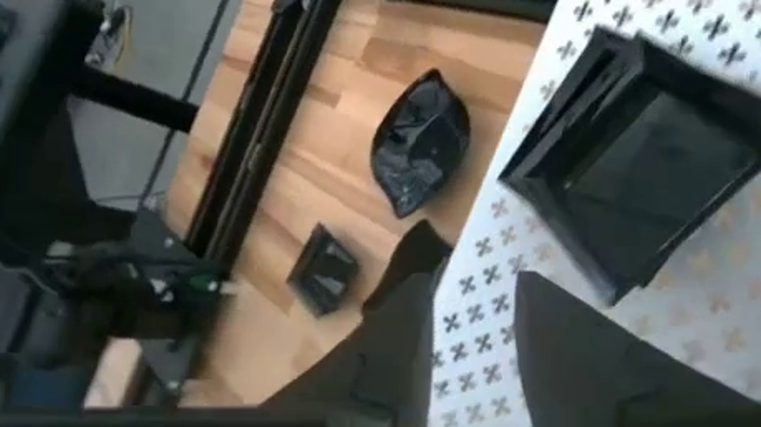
How should I move, left or right, to get my gripper in line with the square plate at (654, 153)?
=> right
the depth at the square plate? Give it in cm. Round it. Don't use digits.
=> sixteen centimetres
